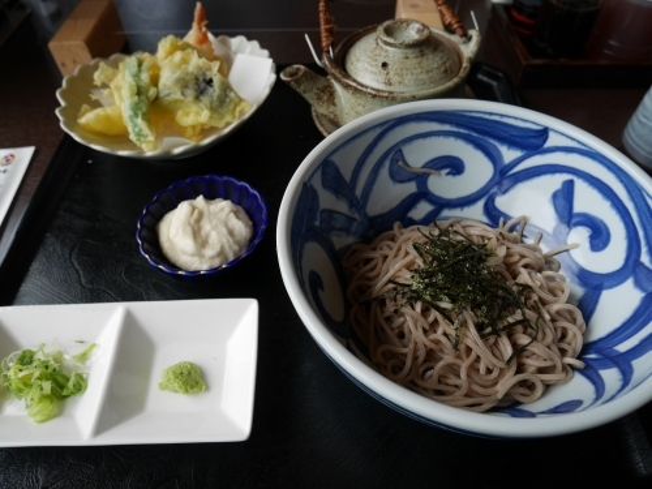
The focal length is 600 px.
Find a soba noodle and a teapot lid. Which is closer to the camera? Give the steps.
Soba noodle: at (466, 346), depth ≈ 34.5 cm
Teapot lid: at (403, 58), depth ≈ 41.2 cm
Comparison: 34.5 < 41.2
Closer to the camera: soba noodle
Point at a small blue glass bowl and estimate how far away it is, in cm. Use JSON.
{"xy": [191, 193], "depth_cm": 45.0}
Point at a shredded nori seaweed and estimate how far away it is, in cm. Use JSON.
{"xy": [466, 286], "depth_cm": 34.8}
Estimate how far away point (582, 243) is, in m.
0.375
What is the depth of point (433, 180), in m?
0.405
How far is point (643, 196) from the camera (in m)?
0.342
